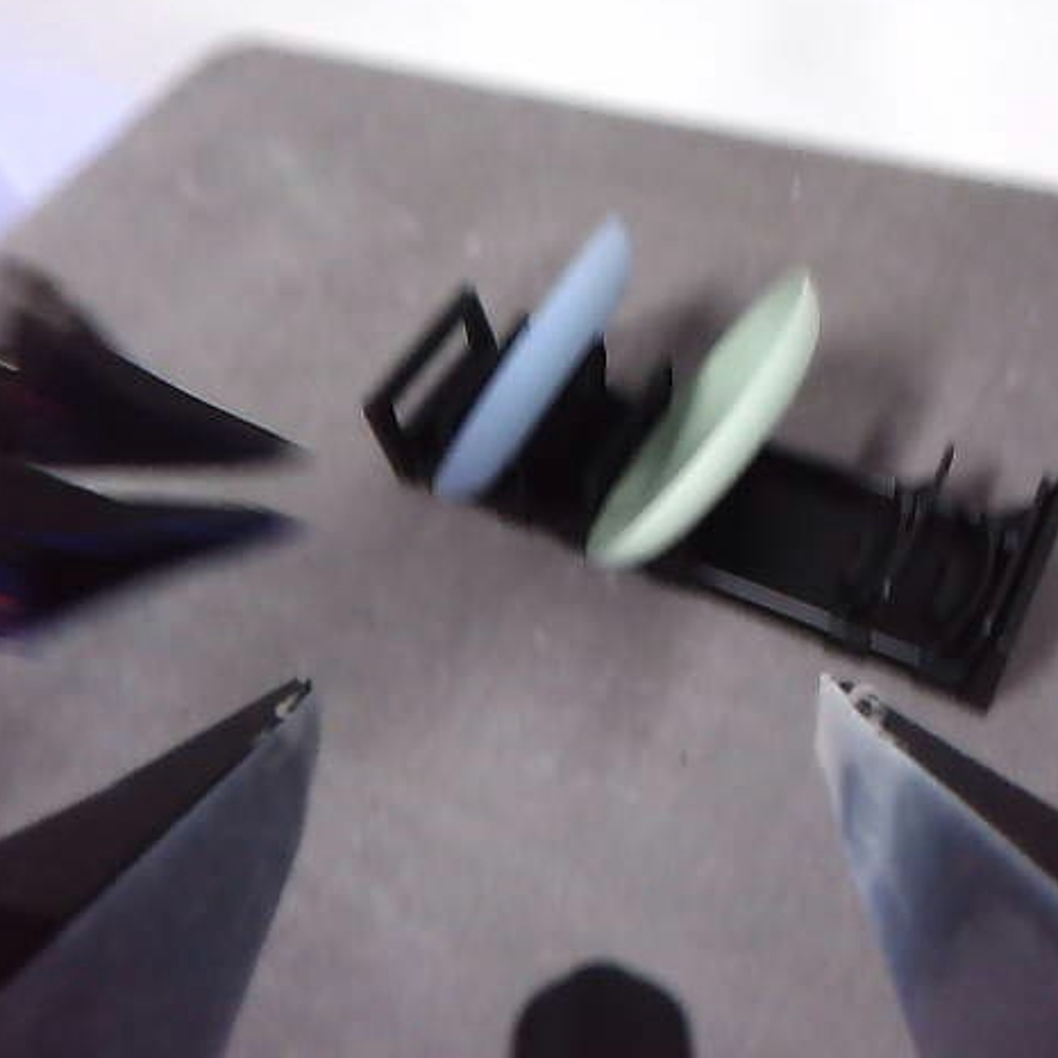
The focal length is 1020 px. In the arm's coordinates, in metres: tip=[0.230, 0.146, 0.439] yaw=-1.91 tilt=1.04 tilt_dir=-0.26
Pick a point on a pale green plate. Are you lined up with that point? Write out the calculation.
Pale green plate: pixel (657, 507)
Spot straight below the gripper: below the image
Offset right in the image ≈ 0.002 m
Offset up in the image ≈ 0.246 m
Image right, in the arm's axes = (cos(yaw), sin(yaw)) = (cos(-1.91), sin(-1.91)) = (-0.333, -0.943)
Image up, in the arm's axes = (-sin(yaw), cos(yaw)) = (0.943, -0.333)
Move = offset right × image right + offset up × image up = 0.002 × (-0.333, -0.943) + 0.246 × (0.943, -0.333) = (0.231, -0.084) m
Target = tip + move = (0.230, 0.146) + (0.231, -0.084) = (0.461, 0.062) m
Distance to move = √(0.231² + (-0.084)²) = 0.246 m
Lined up (within 0.02 m)? 0.246 ≥ 0.02, so no
